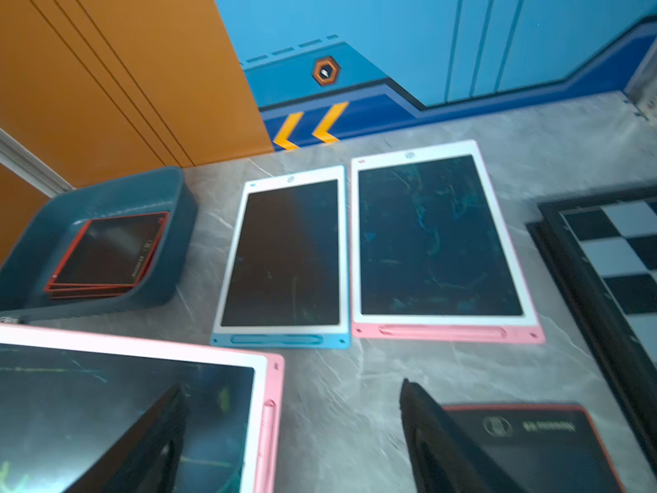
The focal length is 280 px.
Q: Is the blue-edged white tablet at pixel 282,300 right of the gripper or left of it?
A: Left.
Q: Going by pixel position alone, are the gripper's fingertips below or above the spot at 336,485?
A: Above.
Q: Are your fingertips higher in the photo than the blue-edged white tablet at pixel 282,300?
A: No.
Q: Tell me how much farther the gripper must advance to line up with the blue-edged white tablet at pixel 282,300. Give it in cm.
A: 24.5 centimeters.
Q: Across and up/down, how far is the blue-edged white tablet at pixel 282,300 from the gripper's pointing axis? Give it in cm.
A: 1.9 centimeters left, then 15.1 centimeters down.
